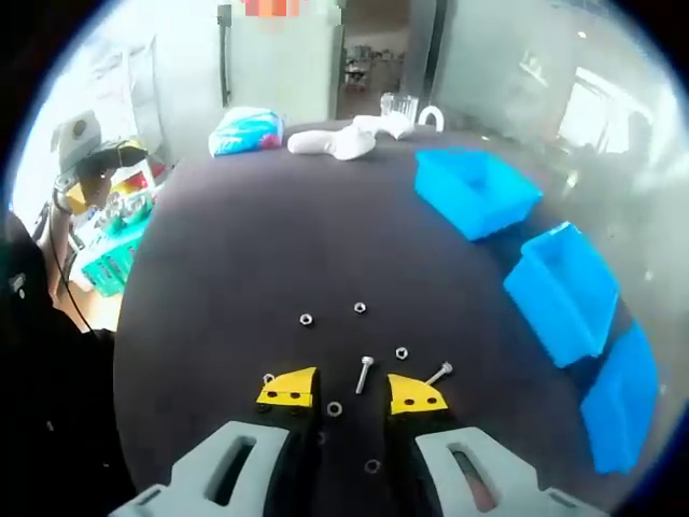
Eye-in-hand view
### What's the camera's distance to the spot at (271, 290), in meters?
Estimated at 0.167 meters.

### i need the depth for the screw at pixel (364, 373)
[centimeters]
It's roughly 13.2 centimeters from the lens.

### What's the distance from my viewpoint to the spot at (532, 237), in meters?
Depth: 0.248 meters.

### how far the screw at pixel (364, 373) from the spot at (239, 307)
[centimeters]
About 10.3 centimeters.

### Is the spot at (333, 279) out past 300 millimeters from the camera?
no

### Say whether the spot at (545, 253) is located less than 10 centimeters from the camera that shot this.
no

